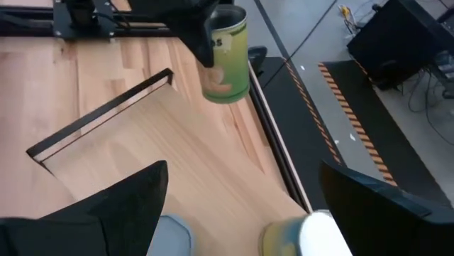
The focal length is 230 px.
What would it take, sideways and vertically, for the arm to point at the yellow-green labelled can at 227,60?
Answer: You'd go 9 mm left and 38 mm up.
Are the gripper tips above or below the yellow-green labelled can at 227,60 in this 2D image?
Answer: In the 2D image, the gripper tips are below the yellow-green labelled can at 227,60.
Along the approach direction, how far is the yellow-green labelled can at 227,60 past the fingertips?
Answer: About 170 mm.
